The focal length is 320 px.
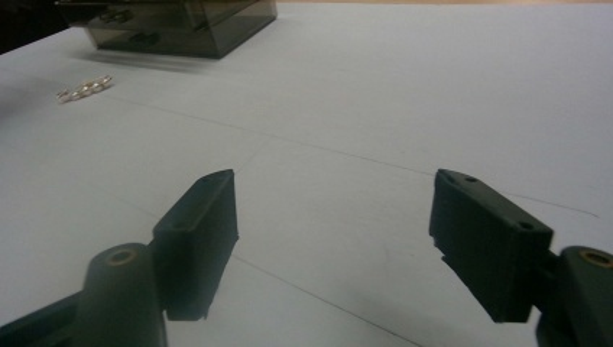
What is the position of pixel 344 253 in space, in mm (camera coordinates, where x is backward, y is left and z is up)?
(-153, -19, -39)

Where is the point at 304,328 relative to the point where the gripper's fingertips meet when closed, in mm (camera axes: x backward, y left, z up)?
(-17, 10, -58)

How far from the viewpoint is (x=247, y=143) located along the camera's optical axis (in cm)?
22.9

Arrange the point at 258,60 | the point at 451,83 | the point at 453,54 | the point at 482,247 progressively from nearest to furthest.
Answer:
the point at 482,247
the point at 451,83
the point at 453,54
the point at 258,60

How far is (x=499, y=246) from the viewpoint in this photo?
0.071m

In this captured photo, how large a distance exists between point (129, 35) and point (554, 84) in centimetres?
45.0

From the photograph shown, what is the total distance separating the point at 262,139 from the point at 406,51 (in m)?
0.175

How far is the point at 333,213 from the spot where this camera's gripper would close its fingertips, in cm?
6.2

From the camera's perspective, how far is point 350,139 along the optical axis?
0.216 m

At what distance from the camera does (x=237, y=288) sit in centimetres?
14.7

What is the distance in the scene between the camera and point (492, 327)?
0.121 m

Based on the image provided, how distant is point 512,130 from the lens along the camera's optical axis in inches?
7.87

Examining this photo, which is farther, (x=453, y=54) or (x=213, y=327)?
(x=453, y=54)

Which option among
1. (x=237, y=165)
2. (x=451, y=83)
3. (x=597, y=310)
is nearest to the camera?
(x=597, y=310)

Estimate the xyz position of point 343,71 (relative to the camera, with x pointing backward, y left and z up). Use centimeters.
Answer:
(-29.0, -3.5, 9.4)

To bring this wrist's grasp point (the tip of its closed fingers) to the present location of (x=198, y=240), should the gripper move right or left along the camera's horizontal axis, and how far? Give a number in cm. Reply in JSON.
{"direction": "left", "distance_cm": 3.3}

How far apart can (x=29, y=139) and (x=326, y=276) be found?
0.983 feet

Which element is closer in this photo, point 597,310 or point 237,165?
point 597,310

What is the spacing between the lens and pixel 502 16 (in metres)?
0.329

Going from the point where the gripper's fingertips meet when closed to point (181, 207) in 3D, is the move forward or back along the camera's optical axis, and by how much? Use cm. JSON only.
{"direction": "back", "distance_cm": 3.4}

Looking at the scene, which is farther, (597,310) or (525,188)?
(525,188)

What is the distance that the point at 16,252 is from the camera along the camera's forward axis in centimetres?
18.3

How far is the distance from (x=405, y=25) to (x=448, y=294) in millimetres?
310

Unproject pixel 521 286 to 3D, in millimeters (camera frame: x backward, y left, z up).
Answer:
(-69, -48, -25)

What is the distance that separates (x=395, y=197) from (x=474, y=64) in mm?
170

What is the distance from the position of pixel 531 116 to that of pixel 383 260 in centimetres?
15.1

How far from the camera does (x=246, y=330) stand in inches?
5.21
